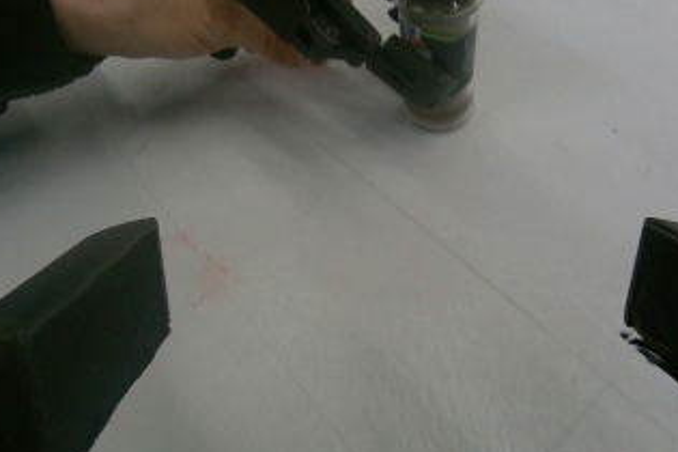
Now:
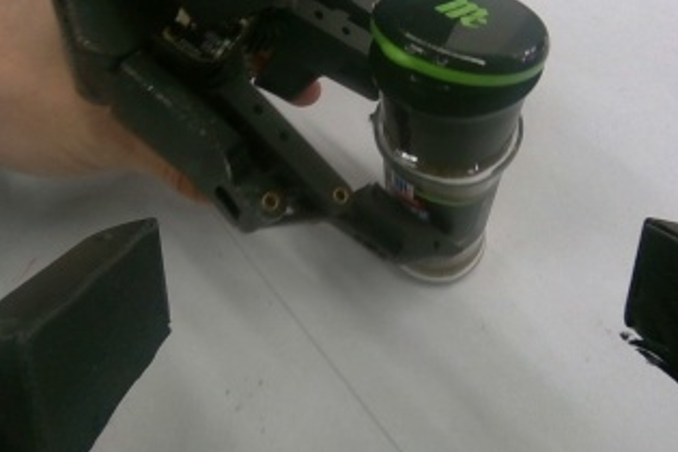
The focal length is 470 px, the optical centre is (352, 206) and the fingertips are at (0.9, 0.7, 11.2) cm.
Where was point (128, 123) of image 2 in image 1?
out of view
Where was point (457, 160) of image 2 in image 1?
out of view
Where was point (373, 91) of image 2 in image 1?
out of view
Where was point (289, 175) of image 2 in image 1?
[341, 21]
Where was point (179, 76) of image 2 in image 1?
out of view
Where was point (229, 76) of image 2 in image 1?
out of view
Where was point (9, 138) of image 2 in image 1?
[154, 24]
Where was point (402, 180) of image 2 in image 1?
[412, 26]
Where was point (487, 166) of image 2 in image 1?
[465, 5]
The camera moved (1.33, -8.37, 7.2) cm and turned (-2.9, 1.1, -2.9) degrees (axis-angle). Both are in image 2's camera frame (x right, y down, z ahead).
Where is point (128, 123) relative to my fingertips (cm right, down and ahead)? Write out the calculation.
Match in image 1: out of view, so can't triangulate
Depth by eye ~ 12.4 cm
Right of the camera = (x - centre x) * depth / focal length = (128 - 352) * 12.4 / 470 = -5.9 cm
Down from the camera = (y - centre y) * depth / focal length = (123 - 206) * 12.4 / 470 = -2.2 cm
From the fingertips = (right, down, depth) - fingertips = (-5.9, -2.2, 12.4) - (0.9, 0.7, 11.2) = (-6.8, -2.9, 1.2) cm
Would the fingertips close on that exact spot? no
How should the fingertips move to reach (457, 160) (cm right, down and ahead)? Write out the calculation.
Match in image 1: out of view, so can't triangulate
Depth by eye ~ 12.0 cm
Right of the camera = (x - centre x) * depth / focal length = (457 - 352) * 12.0 / 470 = 2.7 cm
Down from the camera = (y - centre y) * depth / focal length = (160 - 206) * 12.0 / 470 = -1.2 cm
From the fingertips = (right, down, depth) - fingertips = (2.7, -1.2, 12.0) - (0.9, 0.7, 11.2) = (1.8, -1.9, 0.8) cm
Would the fingertips close on that exact spot? maybe
